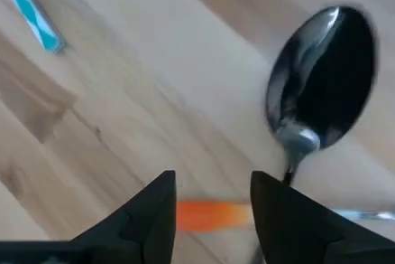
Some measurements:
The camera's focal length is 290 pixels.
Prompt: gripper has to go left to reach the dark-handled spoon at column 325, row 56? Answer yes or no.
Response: No

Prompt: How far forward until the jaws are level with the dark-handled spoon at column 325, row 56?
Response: 2.9 centimeters

